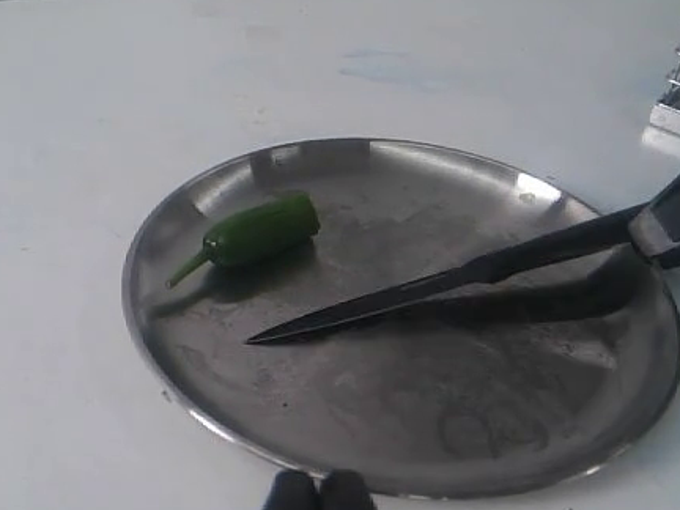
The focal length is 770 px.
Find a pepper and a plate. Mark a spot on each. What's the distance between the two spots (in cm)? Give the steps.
Pepper: at (262, 229), depth ~ 37.9 cm
Plate: at (436, 436), depth ~ 30.3 cm
Offset in the image plane ~ 11.6 cm
Depth offset = 37.9 - 30.3 = 7.6 cm
Straight-line distance = sqrt(offset in the image plane**2 + depth offset**2) = sqrt(11.6**2 + 7.6**2) = 13.9 cm
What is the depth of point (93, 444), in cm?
29.0
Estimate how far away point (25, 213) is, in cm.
41.0
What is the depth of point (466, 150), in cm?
50.5
